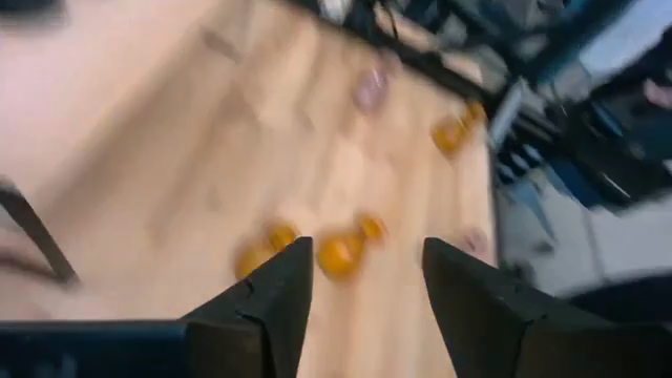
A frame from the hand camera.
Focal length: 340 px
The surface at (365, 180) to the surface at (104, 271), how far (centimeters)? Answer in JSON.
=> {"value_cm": 35}
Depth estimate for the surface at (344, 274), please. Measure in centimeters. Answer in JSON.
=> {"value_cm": 43}
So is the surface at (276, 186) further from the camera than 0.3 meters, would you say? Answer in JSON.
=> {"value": true}
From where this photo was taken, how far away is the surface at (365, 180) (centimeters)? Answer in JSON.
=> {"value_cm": 53}
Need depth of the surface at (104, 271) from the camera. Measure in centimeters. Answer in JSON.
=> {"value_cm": 33}
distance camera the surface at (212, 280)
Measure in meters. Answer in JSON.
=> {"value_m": 0.37}
